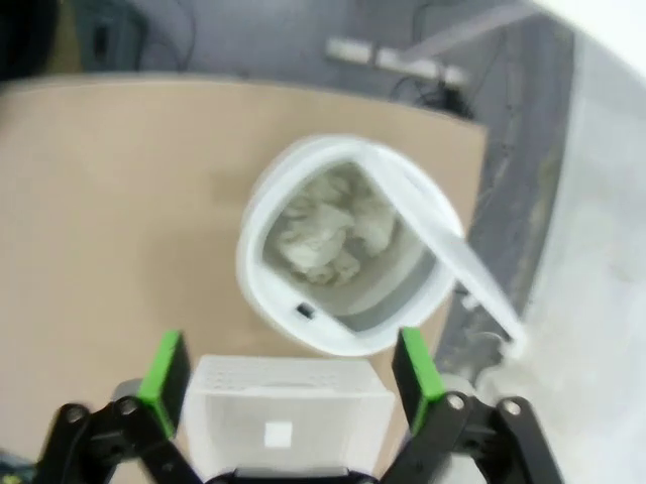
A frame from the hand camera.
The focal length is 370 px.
Prompt: What depth would a depth sensor at the camera report for the bin at pixel x=255, y=252, in centimetres?
Response: 21.4 centimetres

Prompt: please estimate depth for the spot at pixel x=635, y=286
Measure in centimetres.
Response: 89.7 centimetres

Prompt: What's the depth of the spot at pixel x=499, y=280 in this frame, in centimetres?
Response: 147.5 centimetres

Prompt: i need the depth for the spot at pixel x=524, y=145
Measure in centimetres.
Response: 128.7 centimetres

Prompt: which of the spot at pixel x=630, y=157 and the spot at pixel x=556, y=283 does the camera see from farther away
Response: the spot at pixel x=556, y=283

Prompt: Can you tell if the spot at pixel x=599, y=86 is more than 300 centimetres away from the camera?
Response: no

Prompt: Report the depth value at the spot at pixel x=149, y=147. Measure in centimetres.
Response: 30.4 centimetres

Prompt: Between the spot at pixel x=635, y=286 and the bin at pixel x=255, y=252, how far is it, in centimetres?
Response: 127.8 centimetres

